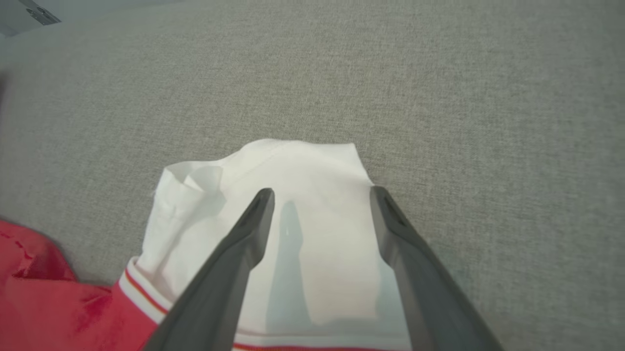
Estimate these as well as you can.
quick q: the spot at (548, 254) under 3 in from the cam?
no
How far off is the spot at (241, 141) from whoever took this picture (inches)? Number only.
5.8
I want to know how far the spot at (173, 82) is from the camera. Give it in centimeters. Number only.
18.1
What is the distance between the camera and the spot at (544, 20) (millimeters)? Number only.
143
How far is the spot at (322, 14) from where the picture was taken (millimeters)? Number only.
182
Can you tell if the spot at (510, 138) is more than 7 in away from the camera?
no
